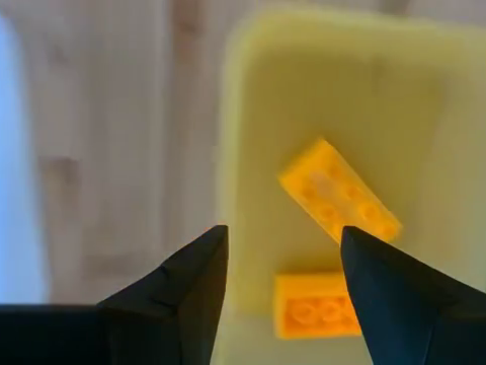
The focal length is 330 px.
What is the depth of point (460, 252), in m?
0.219
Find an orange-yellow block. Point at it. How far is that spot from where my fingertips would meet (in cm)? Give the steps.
Where the fingertips would meet: at (290, 243), depth ≈ 11.0 cm
Orange-yellow block: at (322, 183), depth ≈ 17.7 cm
Forward = object depth - fingertip depth = 17.7 - 11.0 = 6.7 cm
Right of the fingertips ≈ 2.3 cm
Down from the fingertips ≈ -2.1 cm
Distance = √(forward² + right² + down²) = √(6.7² + 2.3² + (-2.1)²) = 7.4 cm
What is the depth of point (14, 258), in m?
0.190
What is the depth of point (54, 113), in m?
0.165
